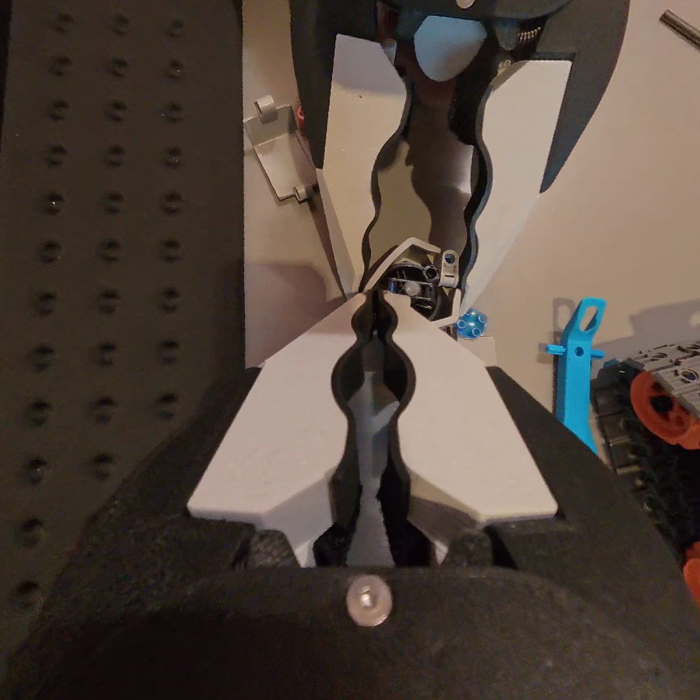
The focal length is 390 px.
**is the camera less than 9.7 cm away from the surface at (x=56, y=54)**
Nope.

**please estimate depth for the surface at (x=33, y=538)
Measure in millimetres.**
156 mm.

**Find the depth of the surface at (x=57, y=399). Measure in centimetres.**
16.2 cm.

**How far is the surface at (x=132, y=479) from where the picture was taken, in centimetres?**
7.2 cm.

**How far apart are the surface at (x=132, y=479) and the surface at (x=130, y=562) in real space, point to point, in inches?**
0.6 in.

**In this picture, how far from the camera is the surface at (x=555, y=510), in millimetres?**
63 mm.

